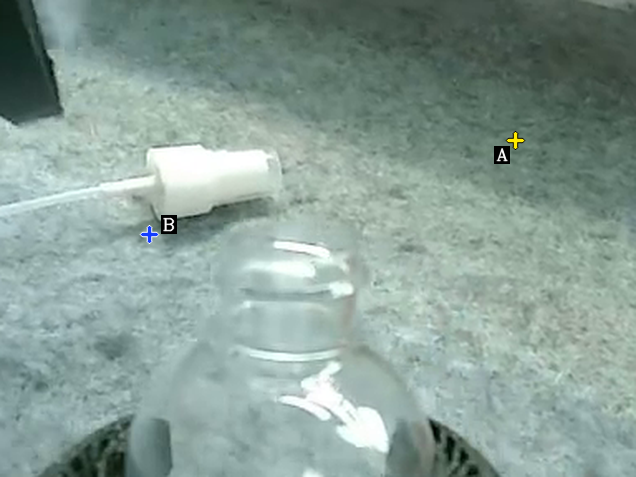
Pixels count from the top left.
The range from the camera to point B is 0.240 m.
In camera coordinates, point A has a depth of 0.301 m.
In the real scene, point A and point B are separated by 0.149 m, point to point.
